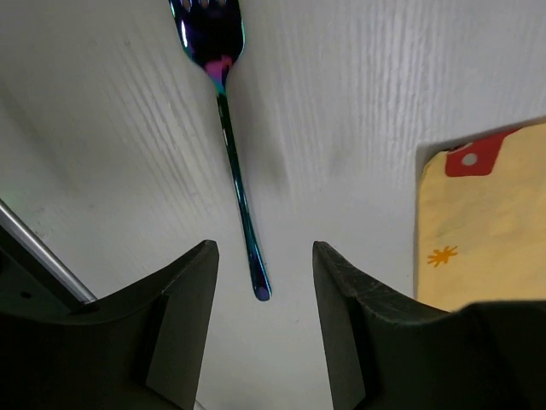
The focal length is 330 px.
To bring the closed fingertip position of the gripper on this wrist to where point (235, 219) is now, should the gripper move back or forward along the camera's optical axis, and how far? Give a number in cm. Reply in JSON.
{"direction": "forward", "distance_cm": 3.2}

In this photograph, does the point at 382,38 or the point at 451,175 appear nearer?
the point at 382,38

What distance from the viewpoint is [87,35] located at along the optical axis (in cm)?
12.1

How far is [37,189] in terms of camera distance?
6.40 inches

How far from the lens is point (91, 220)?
0.178 metres

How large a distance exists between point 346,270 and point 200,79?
9.2cm

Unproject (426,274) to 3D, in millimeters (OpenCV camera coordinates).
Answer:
(98, 42, 216)

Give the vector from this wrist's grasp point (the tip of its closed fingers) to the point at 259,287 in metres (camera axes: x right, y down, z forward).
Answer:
(-0.004, 0.034, 0.067)

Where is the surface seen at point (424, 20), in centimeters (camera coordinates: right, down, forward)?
(5.5, -7.0, 12.2)

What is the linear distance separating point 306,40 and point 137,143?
8.5 cm

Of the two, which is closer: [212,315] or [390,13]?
[390,13]

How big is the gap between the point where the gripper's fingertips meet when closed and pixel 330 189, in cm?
4.8

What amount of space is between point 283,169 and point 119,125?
2.99 inches

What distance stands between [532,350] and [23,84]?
0.561ft

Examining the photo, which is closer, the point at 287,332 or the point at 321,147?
the point at 321,147

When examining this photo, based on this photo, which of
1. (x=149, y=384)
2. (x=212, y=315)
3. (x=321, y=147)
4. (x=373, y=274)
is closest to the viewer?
(x=149, y=384)

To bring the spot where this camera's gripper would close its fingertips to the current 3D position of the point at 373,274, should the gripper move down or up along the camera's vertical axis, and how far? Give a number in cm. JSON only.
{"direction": "down", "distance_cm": 2.6}

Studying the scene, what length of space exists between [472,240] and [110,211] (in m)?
0.205

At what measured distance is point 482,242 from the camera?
19.8 cm

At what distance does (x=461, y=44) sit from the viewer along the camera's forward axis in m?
0.128

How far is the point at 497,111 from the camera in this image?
146 millimetres

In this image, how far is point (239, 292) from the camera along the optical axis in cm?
22.4

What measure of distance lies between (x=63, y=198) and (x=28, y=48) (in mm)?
72

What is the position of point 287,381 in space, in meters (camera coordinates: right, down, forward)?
(0.012, 0.163, 0.316)

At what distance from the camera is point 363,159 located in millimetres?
160

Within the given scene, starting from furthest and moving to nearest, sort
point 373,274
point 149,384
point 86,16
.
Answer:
point 373,274 → point 86,16 → point 149,384

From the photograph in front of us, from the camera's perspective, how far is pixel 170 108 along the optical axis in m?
0.140
